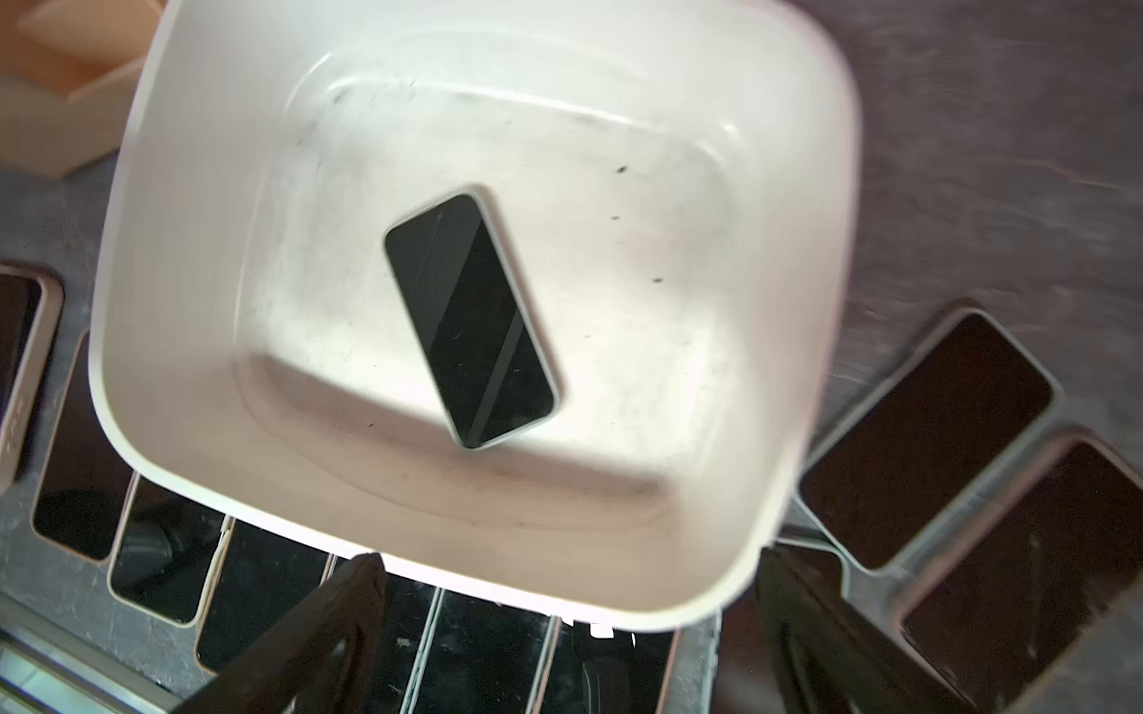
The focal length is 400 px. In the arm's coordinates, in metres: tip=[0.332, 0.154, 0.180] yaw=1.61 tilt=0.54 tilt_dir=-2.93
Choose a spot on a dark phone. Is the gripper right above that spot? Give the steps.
Dark phone: at (172, 531)
Where the gripper would land: (592, 454)
Error right in the picture ≈ -0.292 m
Error up in the picture ≈ -0.056 m
Picture right, in the arm's axes = (cos(yaw), sin(yaw)) = (cos(1.61), sin(1.61)) = (-0.039, 0.999)
Picture up, in the arm's axes = (-sin(yaw), cos(yaw)) = (-0.999, -0.039)
Move = error right * picture right + error up * picture up = -0.292 * (-0.039, 0.999) + (-0.056) * (-0.999, -0.039) = (0.067, -0.290) m
Goal = tip + move = (0.332, 0.154) + (0.067, -0.290) = (0.399, -0.136) m
Distance to move = sqrt(0.067^2 + (-0.290)^2) = 0.298 m
Lined up (within 0.02 m)? 0.298 >= 0.02, so no
